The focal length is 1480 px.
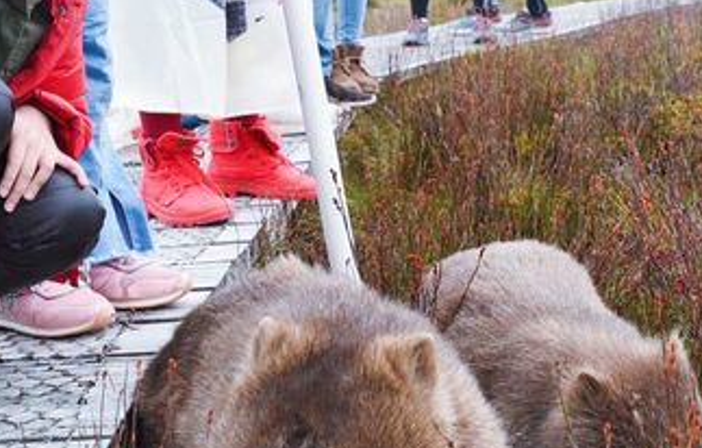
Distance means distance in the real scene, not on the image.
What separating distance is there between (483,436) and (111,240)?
1.44 metres

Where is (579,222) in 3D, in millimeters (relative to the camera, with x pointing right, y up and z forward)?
(810, 5, 5337)

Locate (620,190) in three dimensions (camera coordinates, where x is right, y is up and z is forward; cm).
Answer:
(97, 12, 540)

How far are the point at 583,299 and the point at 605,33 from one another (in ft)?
20.6

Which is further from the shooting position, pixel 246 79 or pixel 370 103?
pixel 370 103

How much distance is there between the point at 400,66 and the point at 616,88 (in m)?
1.92

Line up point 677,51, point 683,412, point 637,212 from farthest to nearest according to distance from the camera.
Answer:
point 677,51
point 637,212
point 683,412

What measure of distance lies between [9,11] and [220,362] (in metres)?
0.94

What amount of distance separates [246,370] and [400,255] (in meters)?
1.79

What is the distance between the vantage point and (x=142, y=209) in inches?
172

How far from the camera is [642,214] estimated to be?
4629 millimetres

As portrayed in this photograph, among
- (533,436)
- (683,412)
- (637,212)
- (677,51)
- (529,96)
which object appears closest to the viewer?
(683,412)

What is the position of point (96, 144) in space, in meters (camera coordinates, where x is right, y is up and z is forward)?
(-0.71, 0.22, 4.13)

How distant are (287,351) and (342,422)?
23 centimetres

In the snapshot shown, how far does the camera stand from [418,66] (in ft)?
28.4

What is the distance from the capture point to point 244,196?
5373 millimetres

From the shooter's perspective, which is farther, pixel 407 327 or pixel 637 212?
pixel 637 212

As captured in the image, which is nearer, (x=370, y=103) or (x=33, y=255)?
(x=33, y=255)

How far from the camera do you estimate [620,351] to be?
3915 millimetres

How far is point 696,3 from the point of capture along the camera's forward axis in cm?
1213

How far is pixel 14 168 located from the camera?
3310mm

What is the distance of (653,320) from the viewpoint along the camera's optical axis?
4.55m

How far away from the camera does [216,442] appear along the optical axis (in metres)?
2.98
